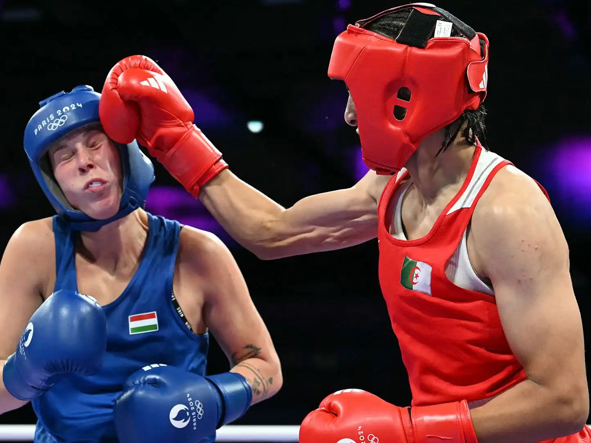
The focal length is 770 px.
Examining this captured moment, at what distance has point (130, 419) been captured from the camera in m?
1.83

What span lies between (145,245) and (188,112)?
0.39 meters

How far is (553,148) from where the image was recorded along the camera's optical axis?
3730mm

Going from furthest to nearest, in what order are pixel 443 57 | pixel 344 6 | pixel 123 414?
1. pixel 344 6
2. pixel 123 414
3. pixel 443 57

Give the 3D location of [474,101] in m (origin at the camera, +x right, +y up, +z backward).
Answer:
(0.38, 0.25, -1.61)

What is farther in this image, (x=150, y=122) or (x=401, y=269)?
(x=150, y=122)

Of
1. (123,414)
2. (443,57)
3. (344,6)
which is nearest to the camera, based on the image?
(443,57)

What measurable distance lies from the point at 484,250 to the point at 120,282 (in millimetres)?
1013

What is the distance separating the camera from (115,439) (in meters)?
1.96

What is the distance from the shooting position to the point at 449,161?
163 cm

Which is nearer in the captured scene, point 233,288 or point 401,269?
point 401,269

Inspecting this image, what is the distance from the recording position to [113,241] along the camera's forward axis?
81.9 inches

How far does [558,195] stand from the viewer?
3.77 metres

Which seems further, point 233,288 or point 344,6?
point 344,6

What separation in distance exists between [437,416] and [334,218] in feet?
2.20

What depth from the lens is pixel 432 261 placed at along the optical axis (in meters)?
1.53

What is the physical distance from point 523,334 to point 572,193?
2547 millimetres

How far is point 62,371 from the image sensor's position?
177 cm

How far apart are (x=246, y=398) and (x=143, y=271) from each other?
1.41 ft

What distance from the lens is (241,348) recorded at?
2.15m

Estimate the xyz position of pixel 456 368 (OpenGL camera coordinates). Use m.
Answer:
(0.33, -0.30, -1.57)

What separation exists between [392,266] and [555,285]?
0.34 metres

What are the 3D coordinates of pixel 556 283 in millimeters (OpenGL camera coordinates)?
(484, -115, -1423)
